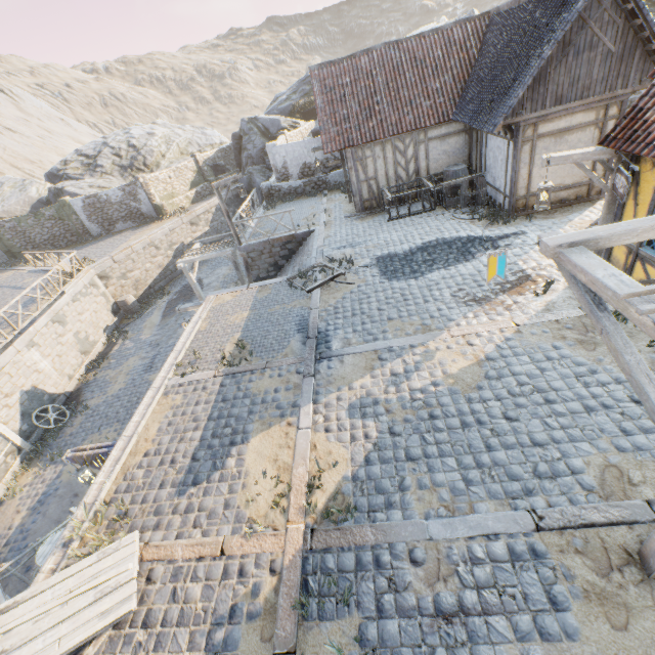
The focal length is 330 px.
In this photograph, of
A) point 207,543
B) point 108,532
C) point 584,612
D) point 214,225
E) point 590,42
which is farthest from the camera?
point 214,225

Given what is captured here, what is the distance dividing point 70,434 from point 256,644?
13121mm

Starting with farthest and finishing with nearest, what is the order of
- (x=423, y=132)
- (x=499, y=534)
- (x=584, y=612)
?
(x=423, y=132), (x=499, y=534), (x=584, y=612)

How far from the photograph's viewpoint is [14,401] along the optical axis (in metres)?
12.9

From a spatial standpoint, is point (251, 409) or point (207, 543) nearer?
point (207, 543)

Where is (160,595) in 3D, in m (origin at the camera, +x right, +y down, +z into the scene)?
(-2.45, 3.92, 4.80)

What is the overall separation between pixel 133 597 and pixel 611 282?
7513 millimetres

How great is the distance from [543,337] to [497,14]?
13942 millimetres

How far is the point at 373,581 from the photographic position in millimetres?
4320

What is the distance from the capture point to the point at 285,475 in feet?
19.2

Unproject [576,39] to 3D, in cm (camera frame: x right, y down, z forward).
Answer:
(671, -775, 881)

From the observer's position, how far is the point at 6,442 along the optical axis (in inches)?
478

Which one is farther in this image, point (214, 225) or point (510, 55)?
point (214, 225)

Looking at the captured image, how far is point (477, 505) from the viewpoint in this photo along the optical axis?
15.6ft

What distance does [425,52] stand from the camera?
45.5ft

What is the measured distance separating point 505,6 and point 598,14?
18.1ft

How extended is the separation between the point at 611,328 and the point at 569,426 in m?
2.34

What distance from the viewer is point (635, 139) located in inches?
241

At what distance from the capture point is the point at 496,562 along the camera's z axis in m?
4.18

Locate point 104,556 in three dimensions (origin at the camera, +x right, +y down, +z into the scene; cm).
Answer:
(-362, 372, 532)

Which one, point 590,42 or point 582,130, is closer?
point 590,42

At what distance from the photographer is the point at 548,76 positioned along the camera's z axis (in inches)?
367

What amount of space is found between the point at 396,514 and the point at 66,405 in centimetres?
1607
